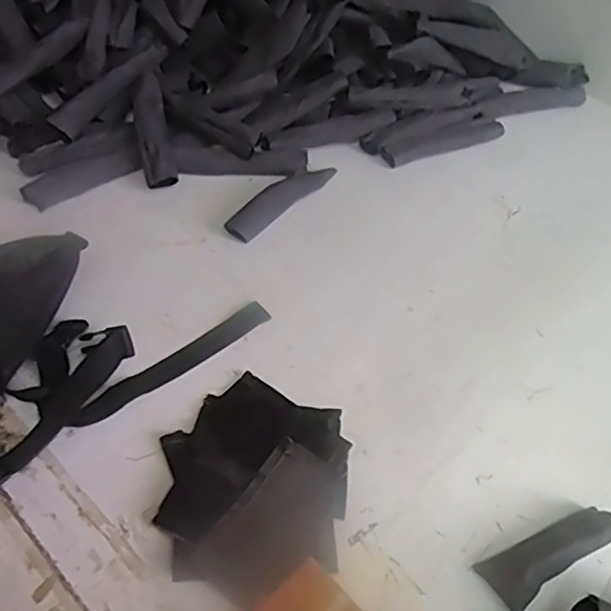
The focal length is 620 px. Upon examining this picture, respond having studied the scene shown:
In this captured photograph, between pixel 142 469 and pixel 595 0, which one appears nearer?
pixel 142 469

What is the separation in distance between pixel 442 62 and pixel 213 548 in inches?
25.04

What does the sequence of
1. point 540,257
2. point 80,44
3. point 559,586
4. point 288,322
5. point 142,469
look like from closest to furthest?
point 559,586 < point 142,469 < point 288,322 < point 540,257 < point 80,44

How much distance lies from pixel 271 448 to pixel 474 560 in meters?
0.172

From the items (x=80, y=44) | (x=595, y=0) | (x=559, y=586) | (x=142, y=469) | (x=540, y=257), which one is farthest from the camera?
(x=595, y=0)

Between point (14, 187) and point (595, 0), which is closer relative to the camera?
point (14, 187)

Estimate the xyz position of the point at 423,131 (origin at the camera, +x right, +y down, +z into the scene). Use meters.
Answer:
(0.140, -0.206, 0.732)

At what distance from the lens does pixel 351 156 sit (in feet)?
2.364

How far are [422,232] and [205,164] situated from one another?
252 mm

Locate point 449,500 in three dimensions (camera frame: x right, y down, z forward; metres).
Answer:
(0.112, 0.152, 0.474)

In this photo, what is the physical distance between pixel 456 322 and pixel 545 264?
136mm

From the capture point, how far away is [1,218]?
654 millimetres

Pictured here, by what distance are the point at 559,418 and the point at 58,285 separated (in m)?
0.439

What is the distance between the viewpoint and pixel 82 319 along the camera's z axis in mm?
555

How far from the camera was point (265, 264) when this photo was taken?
61.6 cm

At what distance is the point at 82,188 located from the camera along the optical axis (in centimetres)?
68.2

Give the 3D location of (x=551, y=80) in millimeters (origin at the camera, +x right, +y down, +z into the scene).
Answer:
(318, -291, 800)

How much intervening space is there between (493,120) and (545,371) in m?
0.347

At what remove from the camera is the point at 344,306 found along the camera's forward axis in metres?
0.595

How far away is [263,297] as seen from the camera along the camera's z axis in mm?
594

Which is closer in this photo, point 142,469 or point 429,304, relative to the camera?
point 142,469

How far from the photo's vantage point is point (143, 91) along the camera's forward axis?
2.316 feet

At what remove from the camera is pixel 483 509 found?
47.0 centimetres
